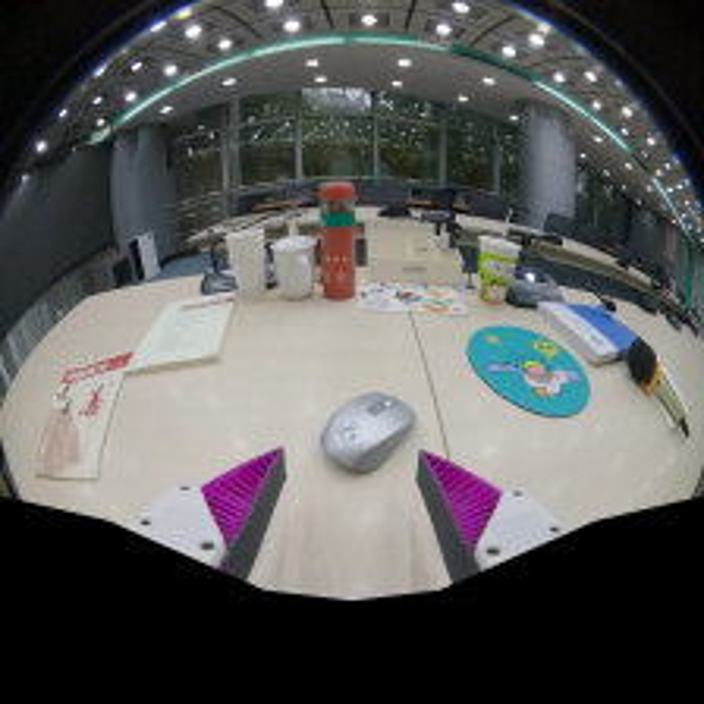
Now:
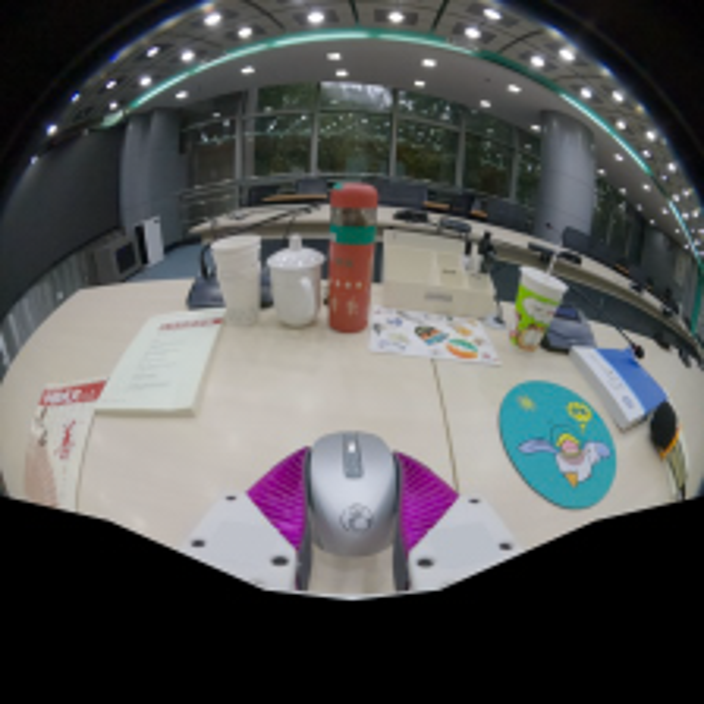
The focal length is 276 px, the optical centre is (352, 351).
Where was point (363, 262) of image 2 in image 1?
[347, 240]
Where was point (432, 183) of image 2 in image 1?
[416, 182]
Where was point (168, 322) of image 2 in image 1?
[186, 304]
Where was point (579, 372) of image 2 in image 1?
[547, 321]
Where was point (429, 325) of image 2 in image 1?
[407, 291]
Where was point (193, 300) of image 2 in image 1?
[205, 288]
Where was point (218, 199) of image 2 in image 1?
[207, 211]
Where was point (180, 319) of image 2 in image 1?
[197, 301]
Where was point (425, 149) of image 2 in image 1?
[408, 148]
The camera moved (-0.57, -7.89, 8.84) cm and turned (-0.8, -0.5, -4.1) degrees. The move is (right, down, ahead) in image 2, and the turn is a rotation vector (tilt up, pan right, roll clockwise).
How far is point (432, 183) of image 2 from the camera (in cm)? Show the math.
Same point in image 1: (416, 182)
Lens distortion: too large to triangulate
Estimated depth: about 426.3 cm
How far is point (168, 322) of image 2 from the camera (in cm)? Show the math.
Same point in image 1: (186, 304)
Lens distortion: too large to triangulate
Estimated depth: about 42.3 cm
